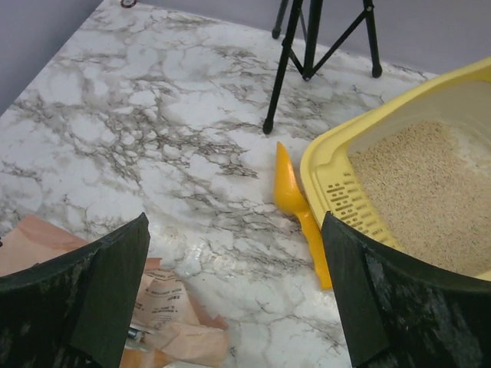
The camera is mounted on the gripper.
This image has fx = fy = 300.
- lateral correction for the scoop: Right.
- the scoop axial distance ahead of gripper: 0.183 m.
